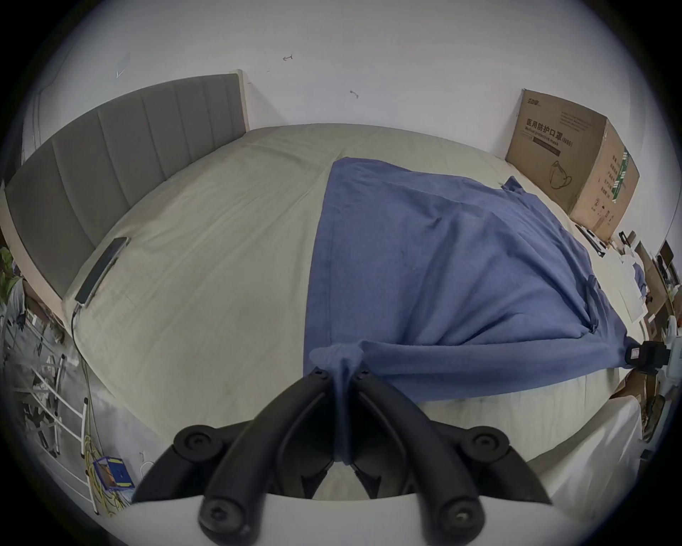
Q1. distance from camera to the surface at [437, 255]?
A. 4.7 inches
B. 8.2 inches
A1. B

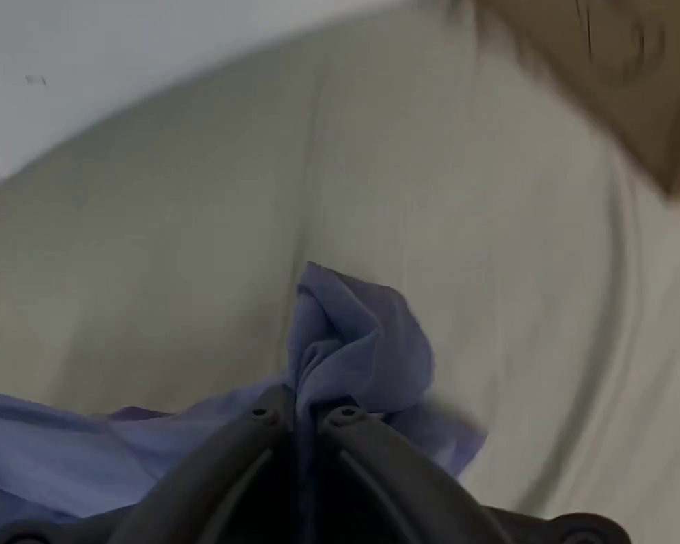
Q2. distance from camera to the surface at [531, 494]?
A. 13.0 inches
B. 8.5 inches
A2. B

